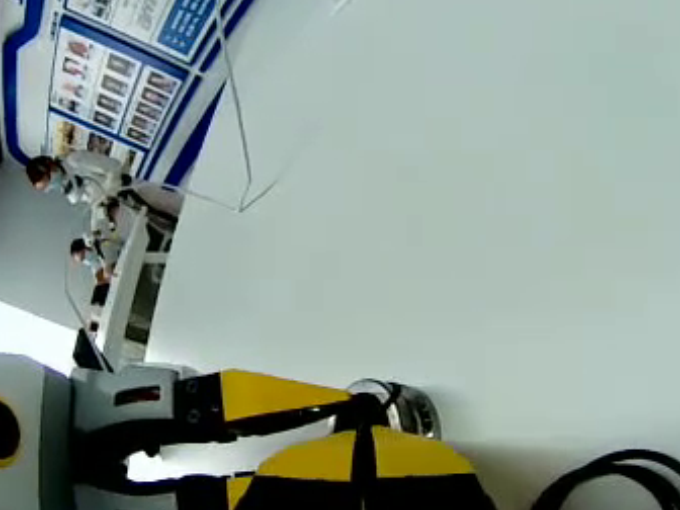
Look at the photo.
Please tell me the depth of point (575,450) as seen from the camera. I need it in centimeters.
9.2
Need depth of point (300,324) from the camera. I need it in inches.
9.3
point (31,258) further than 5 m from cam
No
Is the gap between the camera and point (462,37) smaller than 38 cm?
Yes
